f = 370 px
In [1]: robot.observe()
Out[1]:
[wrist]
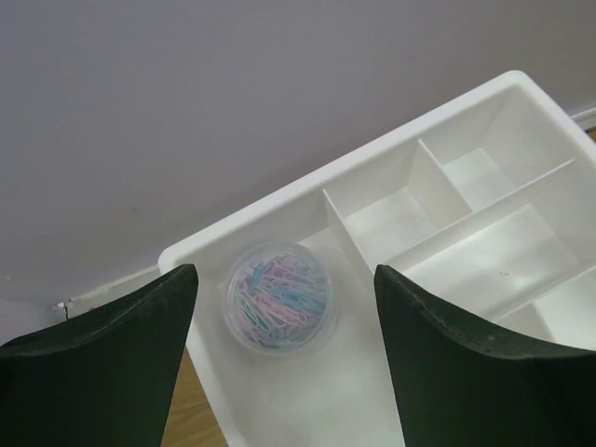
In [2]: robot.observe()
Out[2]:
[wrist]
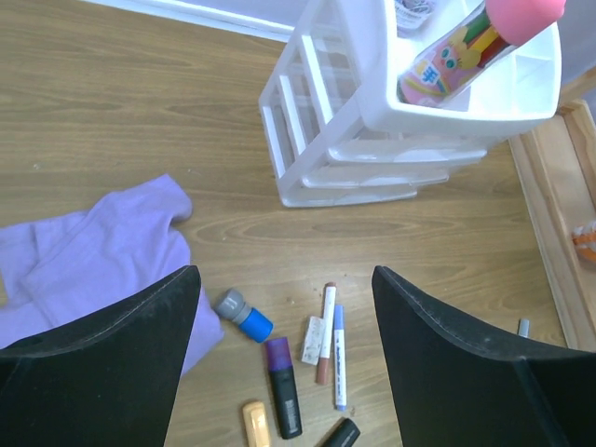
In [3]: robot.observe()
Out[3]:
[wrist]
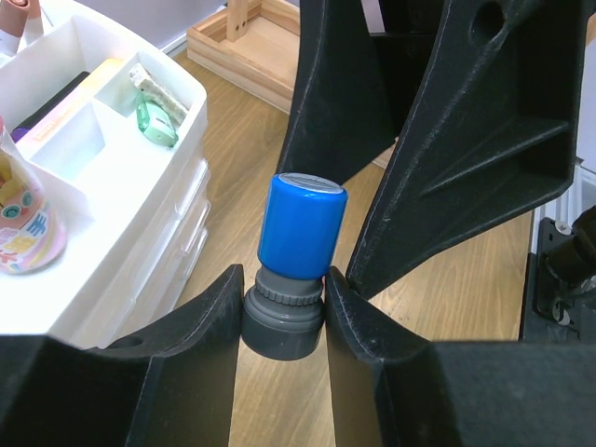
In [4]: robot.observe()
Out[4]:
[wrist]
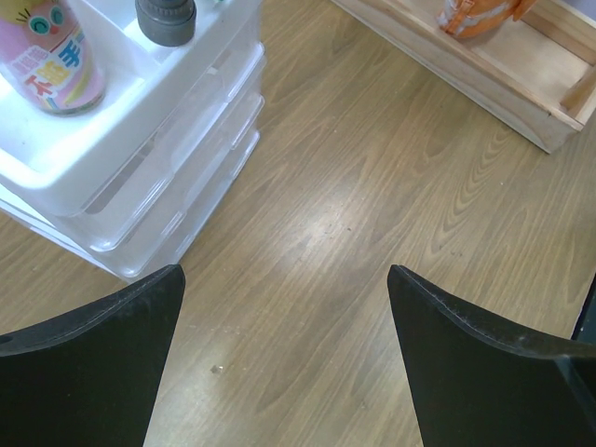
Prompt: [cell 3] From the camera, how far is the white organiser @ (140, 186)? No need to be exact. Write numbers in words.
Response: twenty-five centimetres

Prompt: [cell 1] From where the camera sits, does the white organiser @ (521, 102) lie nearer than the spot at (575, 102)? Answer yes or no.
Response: yes

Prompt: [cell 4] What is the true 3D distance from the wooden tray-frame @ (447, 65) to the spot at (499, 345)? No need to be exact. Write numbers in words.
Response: fifty-six centimetres

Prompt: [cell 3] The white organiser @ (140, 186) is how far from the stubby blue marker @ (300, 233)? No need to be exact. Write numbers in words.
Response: eighteen centimetres

